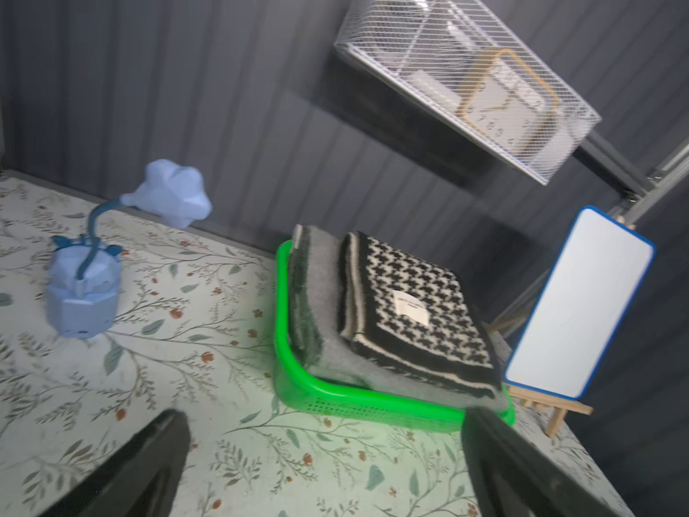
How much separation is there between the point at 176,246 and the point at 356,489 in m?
0.418

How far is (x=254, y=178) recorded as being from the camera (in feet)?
1.702

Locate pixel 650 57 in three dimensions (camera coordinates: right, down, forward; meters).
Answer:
(0.530, -0.328, 0.549)

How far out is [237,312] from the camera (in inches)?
16.84

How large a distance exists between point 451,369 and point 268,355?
23.7cm

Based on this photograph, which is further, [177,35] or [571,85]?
[571,85]

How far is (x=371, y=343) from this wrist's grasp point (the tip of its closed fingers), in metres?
0.224

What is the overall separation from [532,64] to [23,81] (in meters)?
0.697

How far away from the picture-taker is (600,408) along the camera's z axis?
2.261ft

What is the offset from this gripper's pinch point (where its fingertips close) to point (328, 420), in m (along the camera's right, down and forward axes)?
(-0.014, 0.148, 0.285)

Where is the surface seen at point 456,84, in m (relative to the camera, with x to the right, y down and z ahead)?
(0.153, -0.227, 0.417)

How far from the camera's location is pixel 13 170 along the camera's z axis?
1.366ft

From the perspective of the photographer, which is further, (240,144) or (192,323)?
(240,144)

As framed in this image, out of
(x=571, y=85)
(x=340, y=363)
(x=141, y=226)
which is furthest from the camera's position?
(x=571, y=85)

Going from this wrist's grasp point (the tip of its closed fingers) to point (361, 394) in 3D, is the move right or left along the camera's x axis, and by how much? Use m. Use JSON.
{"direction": "right", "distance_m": 0.024}

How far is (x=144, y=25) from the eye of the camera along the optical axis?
14.41 inches

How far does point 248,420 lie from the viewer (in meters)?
0.326

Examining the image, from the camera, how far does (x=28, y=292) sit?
297 mm

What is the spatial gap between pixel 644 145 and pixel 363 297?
0.725 meters

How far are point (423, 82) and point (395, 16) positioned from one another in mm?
84

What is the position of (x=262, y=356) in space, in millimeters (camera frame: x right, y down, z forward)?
(-116, 127, 395)

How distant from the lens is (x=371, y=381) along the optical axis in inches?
12.76

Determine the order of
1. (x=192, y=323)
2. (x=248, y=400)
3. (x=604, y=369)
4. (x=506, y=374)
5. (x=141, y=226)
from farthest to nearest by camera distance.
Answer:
(x=604, y=369) > (x=506, y=374) > (x=141, y=226) > (x=192, y=323) > (x=248, y=400)

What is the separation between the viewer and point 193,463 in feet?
0.886

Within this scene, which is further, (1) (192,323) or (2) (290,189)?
(2) (290,189)

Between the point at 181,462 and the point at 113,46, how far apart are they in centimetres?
50.9

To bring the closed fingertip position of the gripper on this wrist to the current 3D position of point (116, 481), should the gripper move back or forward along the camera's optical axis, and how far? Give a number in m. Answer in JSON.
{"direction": "back", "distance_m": 0.033}
